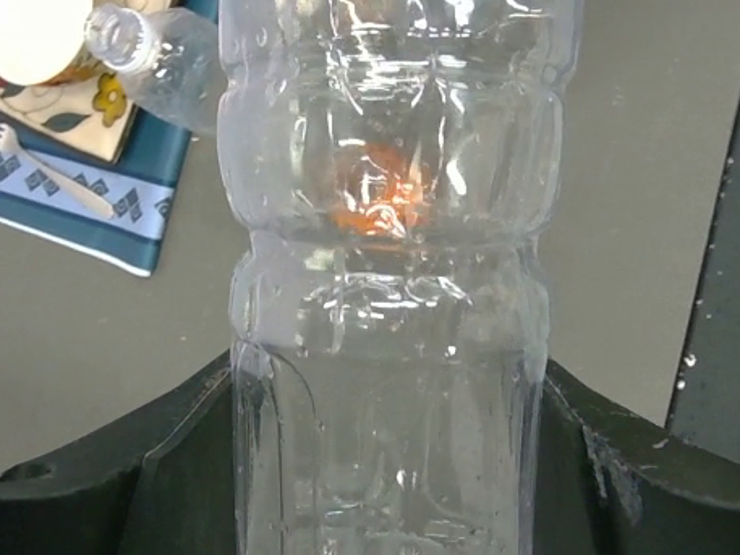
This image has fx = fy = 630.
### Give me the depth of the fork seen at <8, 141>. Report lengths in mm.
595

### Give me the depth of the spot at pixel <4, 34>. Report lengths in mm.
505

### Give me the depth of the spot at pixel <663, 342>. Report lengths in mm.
419

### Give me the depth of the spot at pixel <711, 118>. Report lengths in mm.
408

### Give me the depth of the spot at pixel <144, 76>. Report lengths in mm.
333

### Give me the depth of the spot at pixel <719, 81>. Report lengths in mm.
407

